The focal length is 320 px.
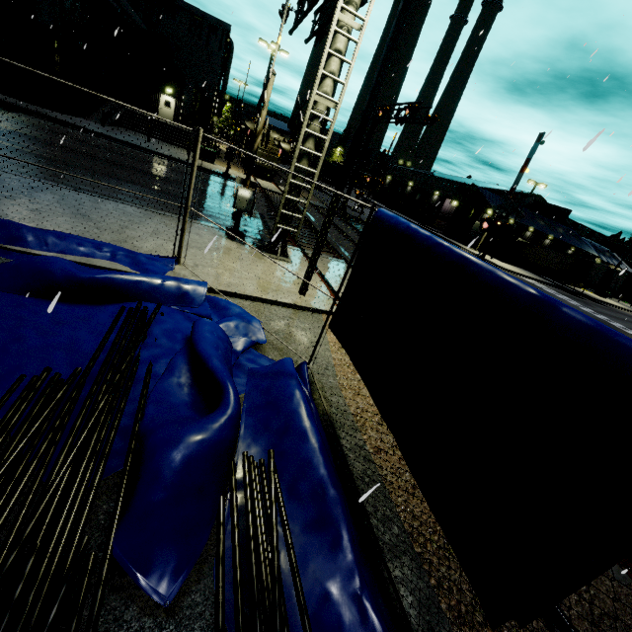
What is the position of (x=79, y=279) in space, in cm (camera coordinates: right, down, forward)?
(-394, -60, 527)

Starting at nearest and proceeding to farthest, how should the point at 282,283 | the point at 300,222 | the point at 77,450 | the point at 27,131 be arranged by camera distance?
the point at 77,450
the point at 282,283
the point at 300,222
the point at 27,131

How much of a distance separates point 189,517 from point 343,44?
10.9 metres

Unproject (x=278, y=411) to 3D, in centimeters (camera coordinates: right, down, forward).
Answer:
(-52, 135, 446)

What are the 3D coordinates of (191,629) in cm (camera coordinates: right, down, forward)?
(-99, 249, 251)

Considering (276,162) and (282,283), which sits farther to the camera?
(276,162)

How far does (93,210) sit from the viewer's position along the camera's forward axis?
9.00m

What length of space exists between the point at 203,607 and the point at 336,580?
3.91 feet

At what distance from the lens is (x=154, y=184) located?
605 inches

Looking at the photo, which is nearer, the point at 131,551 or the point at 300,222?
the point at 131,551

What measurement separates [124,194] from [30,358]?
34.4ft

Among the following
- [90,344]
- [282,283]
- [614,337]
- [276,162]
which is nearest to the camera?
[614,337]

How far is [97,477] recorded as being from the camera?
3061mm

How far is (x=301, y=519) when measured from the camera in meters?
3.44

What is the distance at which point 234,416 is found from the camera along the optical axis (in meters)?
3.77

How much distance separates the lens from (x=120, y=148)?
813 inches

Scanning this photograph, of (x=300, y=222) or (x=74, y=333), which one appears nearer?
(x=74, y=333)

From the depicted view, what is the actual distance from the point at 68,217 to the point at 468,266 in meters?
9.48

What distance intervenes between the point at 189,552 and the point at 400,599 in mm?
2038

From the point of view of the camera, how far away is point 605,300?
47.4m

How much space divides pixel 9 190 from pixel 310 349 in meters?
8.98

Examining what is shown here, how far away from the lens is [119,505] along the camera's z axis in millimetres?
2926

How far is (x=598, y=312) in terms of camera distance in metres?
32.9
